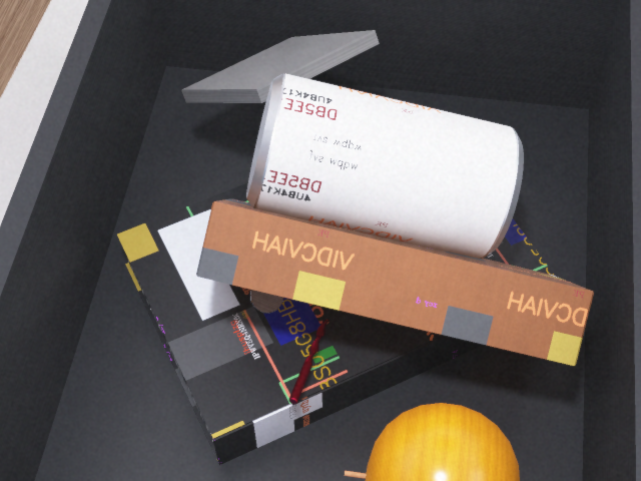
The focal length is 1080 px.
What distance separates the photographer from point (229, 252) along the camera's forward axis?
49.5cm

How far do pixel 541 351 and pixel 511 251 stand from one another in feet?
0.345

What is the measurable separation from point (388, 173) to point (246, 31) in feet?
0.737

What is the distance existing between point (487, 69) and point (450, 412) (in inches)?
10.32

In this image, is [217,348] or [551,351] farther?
[217,348]

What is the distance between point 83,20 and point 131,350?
18.0cm

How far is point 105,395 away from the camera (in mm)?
580

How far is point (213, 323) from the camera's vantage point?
568 millimetres

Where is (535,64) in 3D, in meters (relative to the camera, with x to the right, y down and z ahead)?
(0.131, -0.108, 0.665)

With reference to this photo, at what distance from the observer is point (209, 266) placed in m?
0.495

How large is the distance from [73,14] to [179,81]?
4.09 inches

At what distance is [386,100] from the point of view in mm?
511

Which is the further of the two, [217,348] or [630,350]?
[217,348]

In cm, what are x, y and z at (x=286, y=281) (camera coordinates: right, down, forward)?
(-1.5, 1.9, 49.6)

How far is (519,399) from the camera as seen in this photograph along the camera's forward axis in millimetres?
576

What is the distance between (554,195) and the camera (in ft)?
2.138

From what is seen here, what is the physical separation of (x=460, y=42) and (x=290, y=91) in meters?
0.198

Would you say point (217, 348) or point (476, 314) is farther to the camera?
point (217, 348)

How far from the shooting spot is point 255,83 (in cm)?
54.7

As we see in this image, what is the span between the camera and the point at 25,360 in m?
0.519

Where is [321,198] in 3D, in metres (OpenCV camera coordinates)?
(0.000, -0.019, 0.499)
